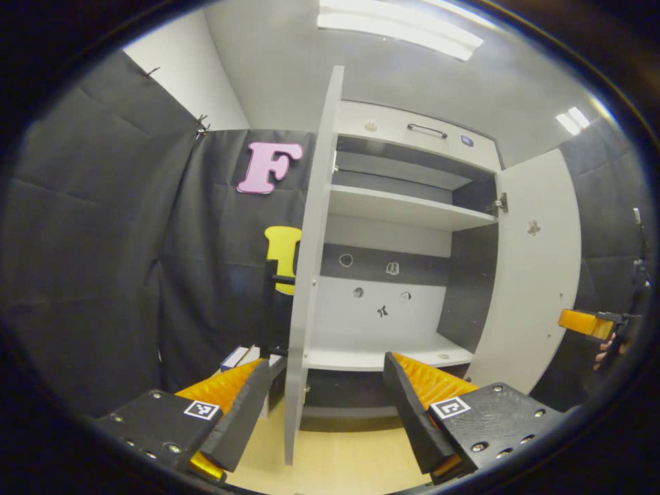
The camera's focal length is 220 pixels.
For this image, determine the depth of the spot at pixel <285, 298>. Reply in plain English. Maybe 0.83 m.
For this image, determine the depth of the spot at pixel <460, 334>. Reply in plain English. Maybe 0.54 m.
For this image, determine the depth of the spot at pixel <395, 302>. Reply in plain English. Maybe 0.67 m.
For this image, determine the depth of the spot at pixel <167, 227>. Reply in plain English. Maybe 0.78 m.
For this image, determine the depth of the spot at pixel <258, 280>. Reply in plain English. Maybe 0.81 m.
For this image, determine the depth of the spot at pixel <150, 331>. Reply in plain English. Maybe 0.68 m.
